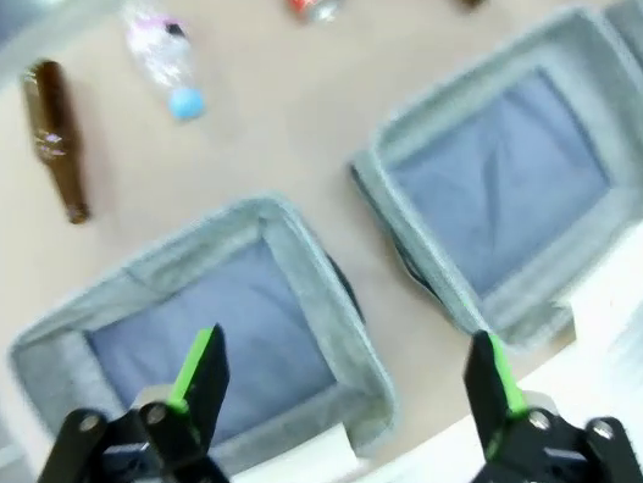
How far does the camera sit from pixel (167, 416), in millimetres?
I'd say 94 millimetres.
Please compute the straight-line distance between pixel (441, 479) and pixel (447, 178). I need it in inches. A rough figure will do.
~15 inches
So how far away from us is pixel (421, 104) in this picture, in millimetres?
Its depth is about 347 millimetres.
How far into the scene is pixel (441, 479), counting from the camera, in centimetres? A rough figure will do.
Close to 50 centimetres.
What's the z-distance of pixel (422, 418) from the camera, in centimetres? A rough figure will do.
I'd say 41 centimetres.
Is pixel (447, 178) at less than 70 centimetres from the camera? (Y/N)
Y
